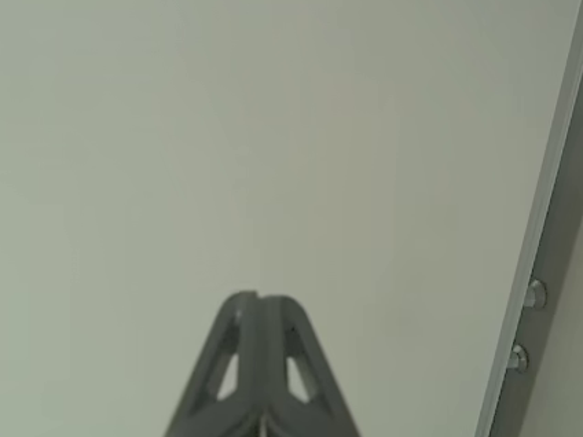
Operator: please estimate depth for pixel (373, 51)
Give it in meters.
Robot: 0.700 m.
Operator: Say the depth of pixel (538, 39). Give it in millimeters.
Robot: 719 mm.
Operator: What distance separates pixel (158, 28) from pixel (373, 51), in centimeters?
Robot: 21.1 cm.
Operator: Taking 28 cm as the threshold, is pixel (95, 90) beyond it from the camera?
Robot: Yes.
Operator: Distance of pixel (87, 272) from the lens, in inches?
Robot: 29.2 in.
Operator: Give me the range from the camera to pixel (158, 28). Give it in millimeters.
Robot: 659 mm.
